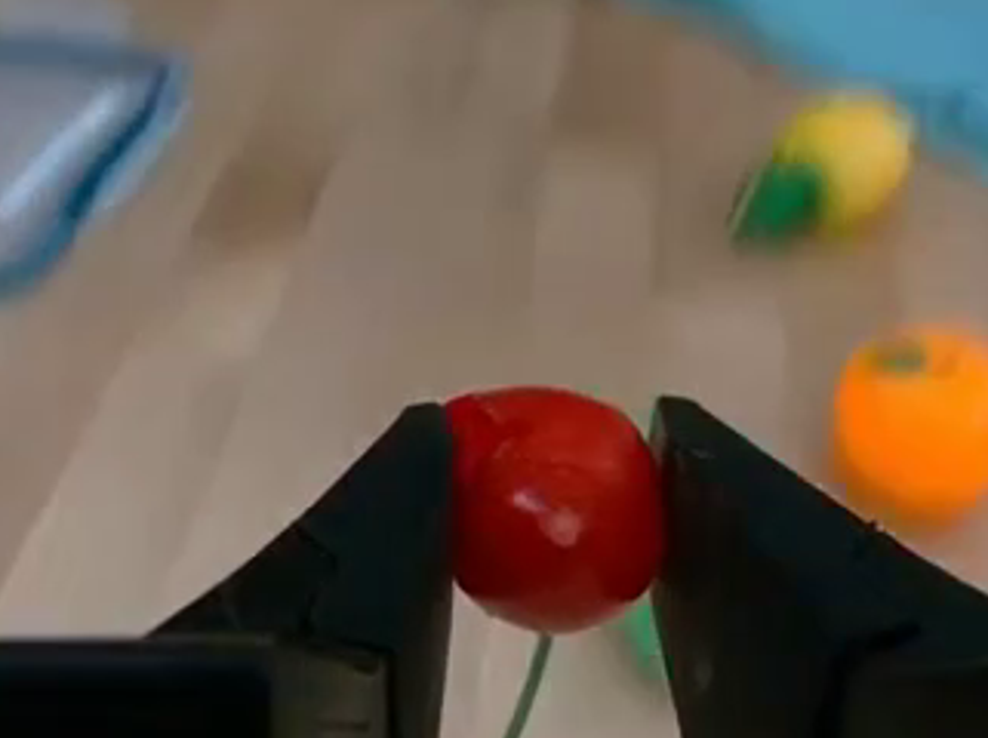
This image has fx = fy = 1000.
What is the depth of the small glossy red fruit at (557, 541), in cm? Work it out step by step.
Real span ≈ 2.3 cm
Edges: (549, 389), (562, 631)
Span in the image = √((562 − 549)² + (631 − 389)²) = 242 px
Depth = focal length × real span / span in the image = 1000 × 2.3 / 242 = 9.5 cm
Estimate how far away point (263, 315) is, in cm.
36.9
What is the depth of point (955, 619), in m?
0.06
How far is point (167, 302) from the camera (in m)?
0.37
